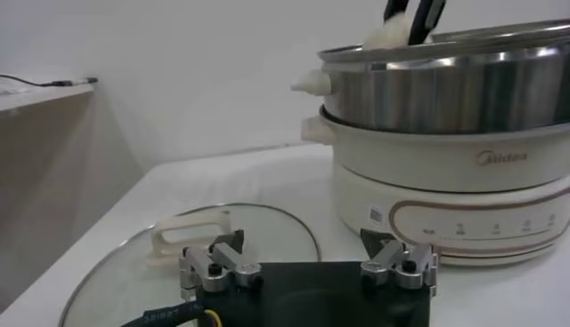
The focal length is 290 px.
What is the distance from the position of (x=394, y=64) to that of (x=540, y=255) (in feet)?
0.818

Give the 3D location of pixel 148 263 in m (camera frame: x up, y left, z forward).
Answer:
(-0.107, 0.155, 0.330)

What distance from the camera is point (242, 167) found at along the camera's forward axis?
0.631 meters

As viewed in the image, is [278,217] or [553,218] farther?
[278,217]

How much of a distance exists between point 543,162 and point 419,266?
17.3 cm

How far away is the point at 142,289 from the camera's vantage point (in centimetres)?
32.2

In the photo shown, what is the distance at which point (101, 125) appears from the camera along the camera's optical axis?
689 millimetres

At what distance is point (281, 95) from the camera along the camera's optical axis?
2.218ft

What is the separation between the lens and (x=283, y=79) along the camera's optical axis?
0.663 m

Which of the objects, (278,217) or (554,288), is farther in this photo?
(278,217)

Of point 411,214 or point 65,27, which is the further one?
point 65,27

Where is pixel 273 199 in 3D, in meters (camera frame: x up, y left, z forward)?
(-0.051, 0.018, 0.483)

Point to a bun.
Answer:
(389, 34)

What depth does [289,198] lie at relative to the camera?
48.0 centimetres

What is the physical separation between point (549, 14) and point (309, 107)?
54.2 cm

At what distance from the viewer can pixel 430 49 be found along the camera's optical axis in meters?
0.219

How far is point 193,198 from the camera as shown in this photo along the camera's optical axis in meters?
0.525

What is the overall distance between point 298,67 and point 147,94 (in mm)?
349
